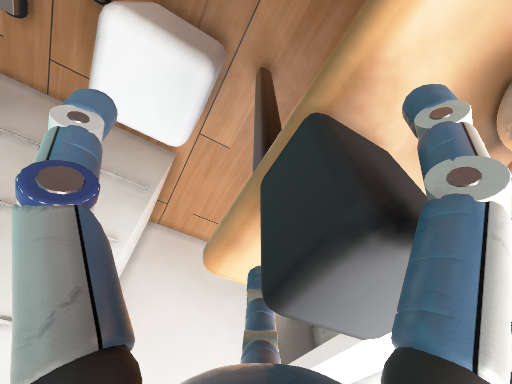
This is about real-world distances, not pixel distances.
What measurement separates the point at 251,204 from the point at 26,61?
1.068 meters

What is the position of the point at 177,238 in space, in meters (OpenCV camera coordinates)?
(-0.394, 0.233, 1.254)

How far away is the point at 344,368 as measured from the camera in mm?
808

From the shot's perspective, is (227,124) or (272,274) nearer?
(272,274)

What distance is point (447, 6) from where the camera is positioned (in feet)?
0.379

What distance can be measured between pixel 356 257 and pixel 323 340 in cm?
133.2

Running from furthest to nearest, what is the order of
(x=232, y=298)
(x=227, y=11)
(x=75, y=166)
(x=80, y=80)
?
(x=232, y=298)
(x=80, y=80)
(x=227, y=11)
(x=75, y=166)

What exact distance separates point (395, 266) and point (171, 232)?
128.6 centimetres

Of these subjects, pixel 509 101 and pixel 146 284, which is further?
pixel 146 284

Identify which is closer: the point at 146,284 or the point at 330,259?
the point at 330,259

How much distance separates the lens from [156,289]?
1023mm

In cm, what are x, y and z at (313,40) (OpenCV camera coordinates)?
(17.9, -47.1, 77.6)

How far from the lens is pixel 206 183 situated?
3.629ft

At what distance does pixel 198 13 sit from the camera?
73.8 centimetres

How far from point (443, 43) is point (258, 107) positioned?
1.395 ft

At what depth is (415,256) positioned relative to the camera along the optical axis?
0.197ft

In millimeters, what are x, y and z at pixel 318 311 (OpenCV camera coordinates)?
(24, 46, 97)

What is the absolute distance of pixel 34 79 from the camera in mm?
851

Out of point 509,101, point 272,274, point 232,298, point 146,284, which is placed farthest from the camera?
point 232,298

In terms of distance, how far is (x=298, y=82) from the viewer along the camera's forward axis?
0.850m

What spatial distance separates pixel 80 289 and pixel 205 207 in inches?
45.64

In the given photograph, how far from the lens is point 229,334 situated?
104.2cm

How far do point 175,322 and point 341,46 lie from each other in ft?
3.542
